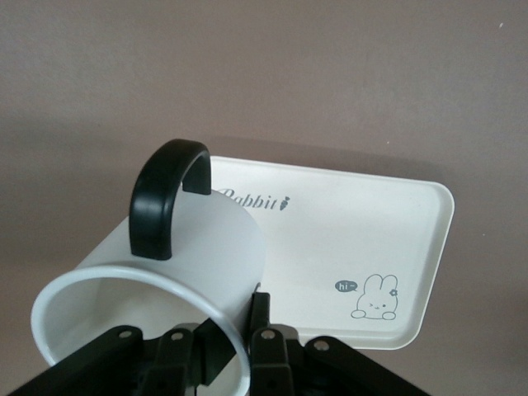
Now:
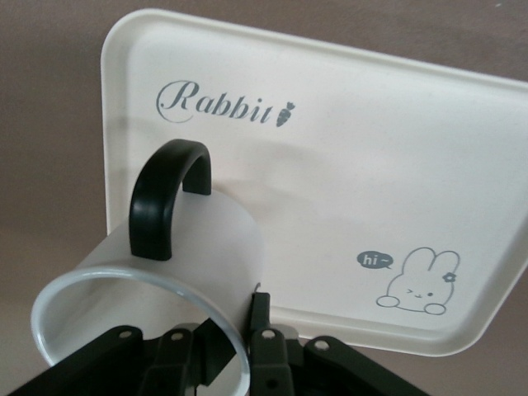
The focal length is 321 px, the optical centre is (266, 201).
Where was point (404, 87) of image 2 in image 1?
[349, 184]
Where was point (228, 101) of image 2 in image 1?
[251, 198]
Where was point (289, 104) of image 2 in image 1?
[286, 197]
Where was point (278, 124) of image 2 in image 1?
[280, 209]
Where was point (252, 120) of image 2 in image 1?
[265, 208]
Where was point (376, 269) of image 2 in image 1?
[348, 292]
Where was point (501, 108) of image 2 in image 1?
[401, 191]
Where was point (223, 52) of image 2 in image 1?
[249, 173]
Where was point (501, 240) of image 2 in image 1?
[418, 265]
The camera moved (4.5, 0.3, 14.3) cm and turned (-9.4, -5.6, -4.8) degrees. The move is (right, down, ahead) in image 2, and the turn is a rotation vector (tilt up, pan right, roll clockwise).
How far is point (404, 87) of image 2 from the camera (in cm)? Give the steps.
Same point in image 1: (349, 184)
Lens distortion: small
With the camera's turn undone = (349, 184) rotated by (9.4, 5.6, 4.8) degrees = (389, 138)
Disparity in y = 138 − 87 = 51 px
Pixels from centre = 138 − 201 = -63 px
Depth = (focal length × move down − pixels from centre × move ahead) / disparity = (321 × 0.3 − (-63) × 14.3) / 51 = (96.3 − (-900.9)) / 51 = 997.2 / 51 = 19.6 cm
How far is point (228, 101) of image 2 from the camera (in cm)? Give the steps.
Same point in image 1: (251, 198)
Lens distortion: small
With the camera's turn undone = (251, 198) rotated by (9.4, 5.6, 4.8) degrees = (285, 145)
Disparity in x = 285 − 228 = 57 px
Pixels from centre = 285 − 266 = 19 px
Depth = (focal length × move right − pixels from centre × move ahead) / disparity = (321 × 4.5 − 19 × 14.3) / 57 = (1444.5 − 271.7) / 57 = 1172.8 / 57 = 20.6 cm
